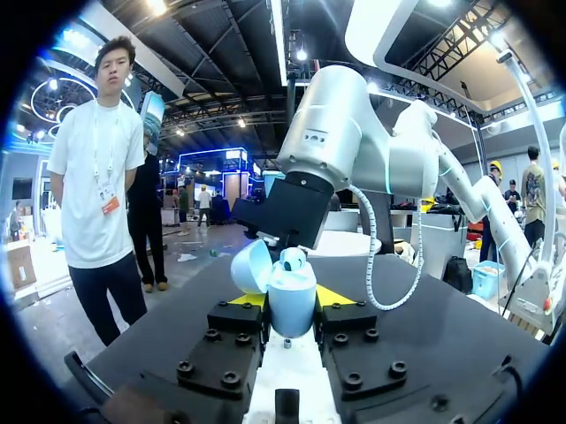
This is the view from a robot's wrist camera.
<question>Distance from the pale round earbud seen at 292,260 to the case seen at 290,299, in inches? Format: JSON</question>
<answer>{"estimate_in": 0.8}</answer>
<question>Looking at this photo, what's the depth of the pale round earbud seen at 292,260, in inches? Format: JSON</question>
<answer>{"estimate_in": 3.9}</answer>
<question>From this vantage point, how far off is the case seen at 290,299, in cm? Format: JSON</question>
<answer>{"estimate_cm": 8.9}</answer>
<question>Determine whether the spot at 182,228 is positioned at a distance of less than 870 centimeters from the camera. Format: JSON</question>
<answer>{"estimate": true}</answer>
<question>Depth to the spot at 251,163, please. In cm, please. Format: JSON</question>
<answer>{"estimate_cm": 608.5}</answer>
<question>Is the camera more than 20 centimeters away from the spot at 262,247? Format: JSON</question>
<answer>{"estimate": false}</answer>
